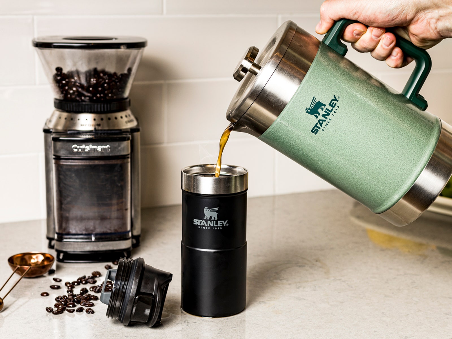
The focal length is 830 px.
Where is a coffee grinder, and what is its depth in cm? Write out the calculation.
Pixel: (92, 146)
Edges: (90, 38), (94, 260)
Apparent span = sqrt((94 - 90)^2 + (260 - 38)^2) = 222 px
Real span: about 27.7 cm
Depth = focal length * real span / apparent span = 830 * 27.7 / 222 = 103.6 cm
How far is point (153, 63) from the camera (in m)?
1.227
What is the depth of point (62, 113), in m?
1.026
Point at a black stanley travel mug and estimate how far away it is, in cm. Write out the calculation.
Pixel: (213, 240)
Edges: (213, 164), (213, 316)
Apparent span = 316 - 164 = 152 px
Real span: about 16.2 cm
Depth = focal length * real span / apparent span = 830 * 16.2 / 152 = 88.5 cm
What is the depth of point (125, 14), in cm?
119.0
